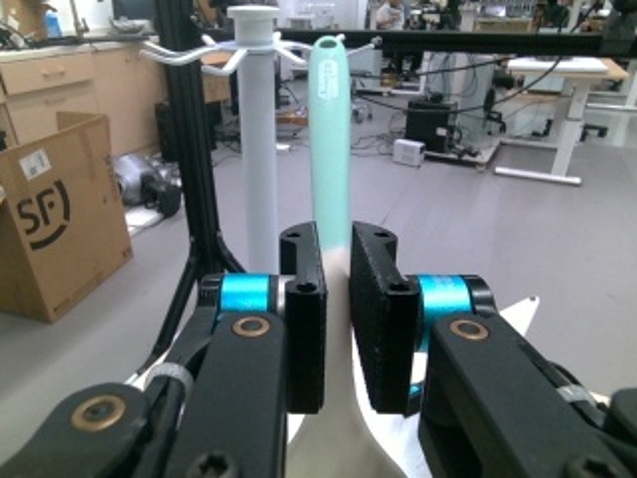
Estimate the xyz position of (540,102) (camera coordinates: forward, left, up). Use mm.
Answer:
(4320, -2153, 1329)

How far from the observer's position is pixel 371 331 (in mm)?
87

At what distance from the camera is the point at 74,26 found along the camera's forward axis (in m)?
2.838

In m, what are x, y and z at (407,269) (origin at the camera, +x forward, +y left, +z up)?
(1.958, -0.392, -0.138)

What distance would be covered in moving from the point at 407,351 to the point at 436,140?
128.36 inches

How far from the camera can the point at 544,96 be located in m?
4.249

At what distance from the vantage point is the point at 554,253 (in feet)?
6.883

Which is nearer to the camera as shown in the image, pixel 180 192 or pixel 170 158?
pixel 180 192

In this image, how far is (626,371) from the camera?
4.743ft

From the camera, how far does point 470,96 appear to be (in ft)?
10.566

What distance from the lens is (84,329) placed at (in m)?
1.562

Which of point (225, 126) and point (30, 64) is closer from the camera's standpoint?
point (30, 64)

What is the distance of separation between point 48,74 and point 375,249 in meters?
2.999

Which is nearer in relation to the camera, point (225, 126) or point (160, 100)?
point (160, 100)

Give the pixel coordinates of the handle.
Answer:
[329, 130]

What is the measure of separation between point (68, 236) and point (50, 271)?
0.493ft

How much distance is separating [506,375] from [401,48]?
990mm

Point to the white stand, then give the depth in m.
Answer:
(257,150), 0.230 m

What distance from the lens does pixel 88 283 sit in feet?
5.715
